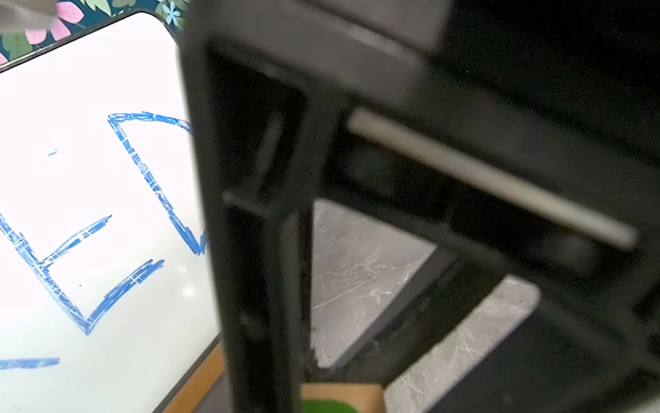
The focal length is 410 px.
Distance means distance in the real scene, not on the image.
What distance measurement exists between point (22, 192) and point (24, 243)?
0.040 metres

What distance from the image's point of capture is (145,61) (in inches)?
16.89

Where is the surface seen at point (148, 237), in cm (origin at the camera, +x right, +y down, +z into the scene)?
(-17.9, 2.9, 40.5)

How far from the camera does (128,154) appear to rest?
0.403m

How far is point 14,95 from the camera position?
35.0 centimetres

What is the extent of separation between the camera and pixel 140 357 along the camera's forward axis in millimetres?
378

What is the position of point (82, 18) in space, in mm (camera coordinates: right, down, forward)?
(-333, -236, 564)

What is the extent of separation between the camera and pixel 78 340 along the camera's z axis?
34.7 centimetres

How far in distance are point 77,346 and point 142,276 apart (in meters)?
0.077

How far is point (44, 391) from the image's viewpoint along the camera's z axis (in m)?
0.322

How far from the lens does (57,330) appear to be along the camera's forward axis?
13.29 inches

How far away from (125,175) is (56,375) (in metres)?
0.173

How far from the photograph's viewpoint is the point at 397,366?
0.094 metres

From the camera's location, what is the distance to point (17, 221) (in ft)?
1.096

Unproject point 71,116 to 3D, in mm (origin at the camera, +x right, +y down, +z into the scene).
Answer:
(-234, -75, 376)
